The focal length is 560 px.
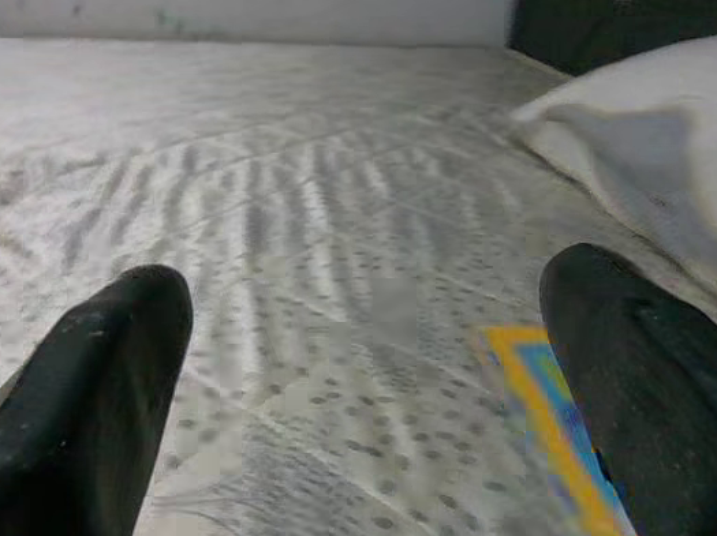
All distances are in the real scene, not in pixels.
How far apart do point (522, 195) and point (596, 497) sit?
1.244 feet

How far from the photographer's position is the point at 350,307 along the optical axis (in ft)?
1.29

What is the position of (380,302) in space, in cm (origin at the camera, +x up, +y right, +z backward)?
(-2.5, 1.6, -40.3)

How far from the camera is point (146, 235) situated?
46.4cm

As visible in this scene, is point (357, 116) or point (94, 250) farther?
point (357, 116)

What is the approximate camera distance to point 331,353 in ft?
1.15

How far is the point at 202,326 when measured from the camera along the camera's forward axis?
0.36 meters

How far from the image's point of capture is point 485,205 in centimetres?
56.8

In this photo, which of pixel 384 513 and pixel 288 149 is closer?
pixel 384 513

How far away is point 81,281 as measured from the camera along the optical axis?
0.40 metres

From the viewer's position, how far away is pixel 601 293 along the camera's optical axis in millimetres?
86

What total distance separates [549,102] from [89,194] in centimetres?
51.4

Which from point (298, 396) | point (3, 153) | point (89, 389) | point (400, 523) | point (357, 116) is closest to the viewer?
point (89, 389)

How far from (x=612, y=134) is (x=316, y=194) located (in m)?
0.29

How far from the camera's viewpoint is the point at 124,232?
0.47 meters

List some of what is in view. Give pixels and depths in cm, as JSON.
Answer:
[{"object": "book", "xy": [549, 433], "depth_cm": 30.4}]

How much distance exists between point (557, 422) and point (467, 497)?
0.07 meters

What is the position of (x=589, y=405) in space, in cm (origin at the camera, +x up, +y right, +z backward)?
(-2.1, 3.6, -8.8)
